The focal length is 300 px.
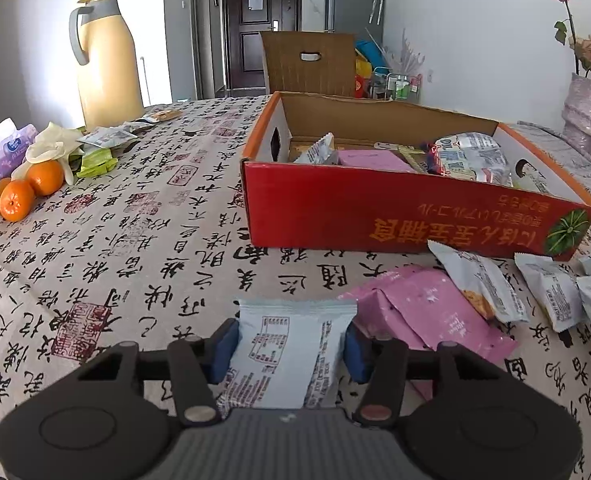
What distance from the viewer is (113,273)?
198 millimetres

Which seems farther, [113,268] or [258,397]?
[113,268]

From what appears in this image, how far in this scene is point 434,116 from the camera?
13.88 inches

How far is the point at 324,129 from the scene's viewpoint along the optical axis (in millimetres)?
380

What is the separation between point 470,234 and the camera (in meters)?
0.203

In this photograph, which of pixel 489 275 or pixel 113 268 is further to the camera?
pixel 113 268

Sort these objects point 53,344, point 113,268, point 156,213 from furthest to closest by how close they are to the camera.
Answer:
point 156,213 → point 113,268 → point 53,344

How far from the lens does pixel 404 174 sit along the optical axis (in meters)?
0.174

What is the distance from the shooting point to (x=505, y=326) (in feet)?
0.541

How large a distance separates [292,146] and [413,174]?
0.742ft

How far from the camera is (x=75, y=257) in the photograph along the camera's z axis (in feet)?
0.690

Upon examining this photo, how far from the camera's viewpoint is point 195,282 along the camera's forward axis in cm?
19.5

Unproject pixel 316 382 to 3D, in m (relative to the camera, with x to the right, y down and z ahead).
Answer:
(0.009, 0.060, 0.117)

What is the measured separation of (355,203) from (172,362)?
0.148 metres

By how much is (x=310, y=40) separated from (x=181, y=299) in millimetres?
1187

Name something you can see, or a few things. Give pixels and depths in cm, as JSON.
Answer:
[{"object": "red cardboard box", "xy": [376, 208], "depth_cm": 19.3}, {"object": "pale glove", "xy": [53, 143], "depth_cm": 30.5}, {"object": "white snack packet", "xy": [283, 333], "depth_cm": 13.0}, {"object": "yellow thermos jug", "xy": [106, 63], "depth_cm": 42.3}]

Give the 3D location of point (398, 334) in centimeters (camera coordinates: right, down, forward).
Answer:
(5.3, 4.7, 14.2)

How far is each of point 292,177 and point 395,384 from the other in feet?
0.453
